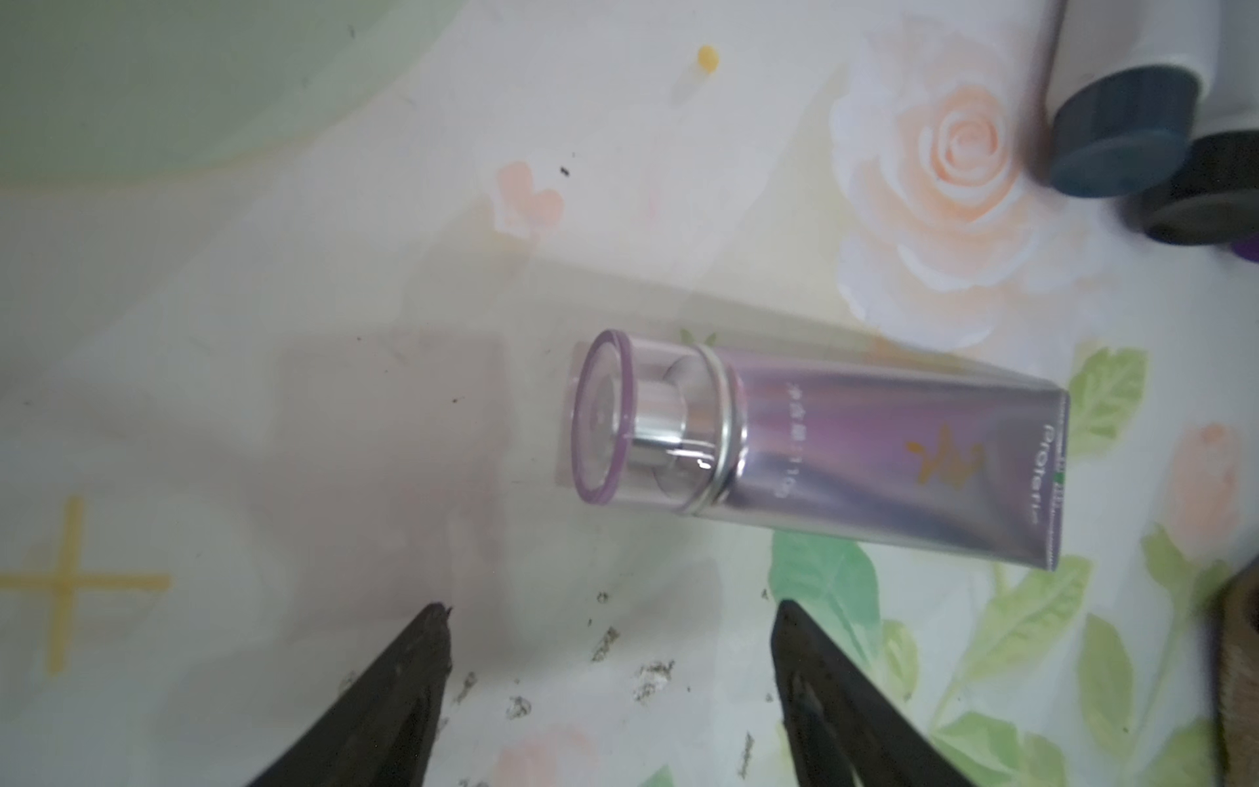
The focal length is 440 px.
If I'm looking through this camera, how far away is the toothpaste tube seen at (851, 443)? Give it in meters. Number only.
0.097
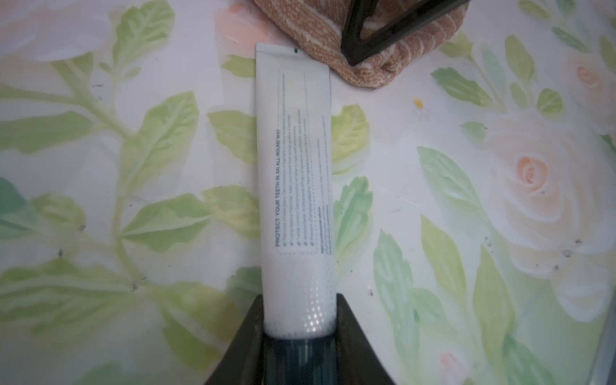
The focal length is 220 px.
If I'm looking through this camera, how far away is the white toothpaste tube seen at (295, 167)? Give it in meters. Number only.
0.108
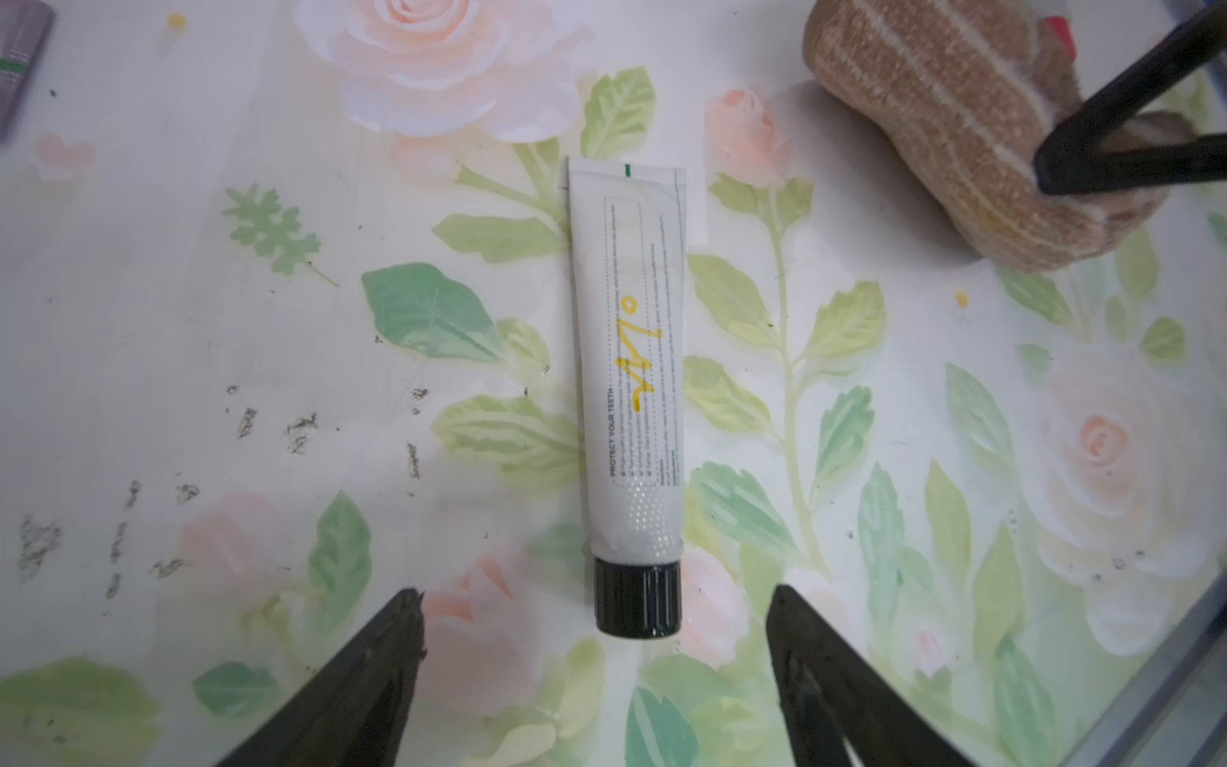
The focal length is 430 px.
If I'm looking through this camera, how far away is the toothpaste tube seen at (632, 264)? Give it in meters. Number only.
0.161
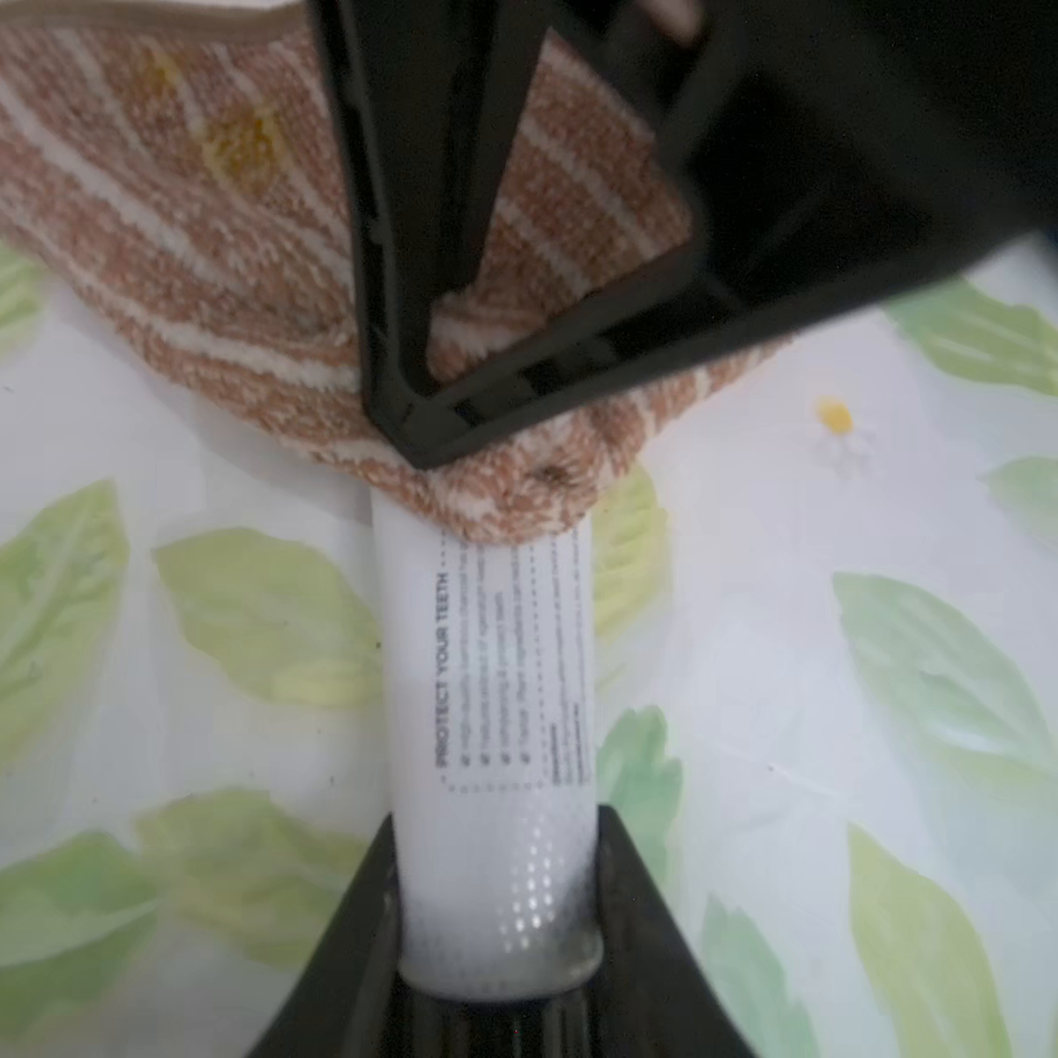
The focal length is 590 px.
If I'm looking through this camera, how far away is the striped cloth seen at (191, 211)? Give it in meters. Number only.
0.100
